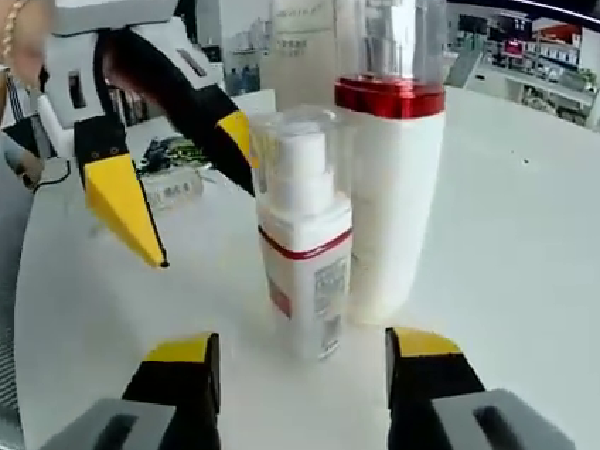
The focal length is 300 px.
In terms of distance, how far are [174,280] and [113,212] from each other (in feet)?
0.36

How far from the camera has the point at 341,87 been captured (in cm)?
10.5

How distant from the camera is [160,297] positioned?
18.4 centimetres

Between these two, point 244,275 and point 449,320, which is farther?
point 244,275

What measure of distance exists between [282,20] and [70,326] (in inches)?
9.35

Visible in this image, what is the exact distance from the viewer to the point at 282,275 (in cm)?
10.6

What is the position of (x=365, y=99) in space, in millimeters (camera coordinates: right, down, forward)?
(23, -44, 97)

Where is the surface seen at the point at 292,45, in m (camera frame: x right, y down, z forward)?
(-0.004, -0.087, 0.127)

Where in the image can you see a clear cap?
[304, 163]

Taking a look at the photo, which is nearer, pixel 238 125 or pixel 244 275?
pixel 238 125

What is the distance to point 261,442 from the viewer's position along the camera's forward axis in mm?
109

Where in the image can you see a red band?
[389, 99]

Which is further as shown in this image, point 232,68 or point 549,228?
point 232,68

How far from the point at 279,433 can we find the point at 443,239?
18.3 centimetres

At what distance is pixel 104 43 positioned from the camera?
0.11 metres

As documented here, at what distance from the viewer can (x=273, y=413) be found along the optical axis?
122 millimetres

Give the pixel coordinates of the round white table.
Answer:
(561, 287)

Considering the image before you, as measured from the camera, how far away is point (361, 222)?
0.12m

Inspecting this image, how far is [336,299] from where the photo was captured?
118 millimetres

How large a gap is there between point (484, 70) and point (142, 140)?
7.365 ft

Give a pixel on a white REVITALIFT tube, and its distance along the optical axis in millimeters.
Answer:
[303,21], 117 millimeters
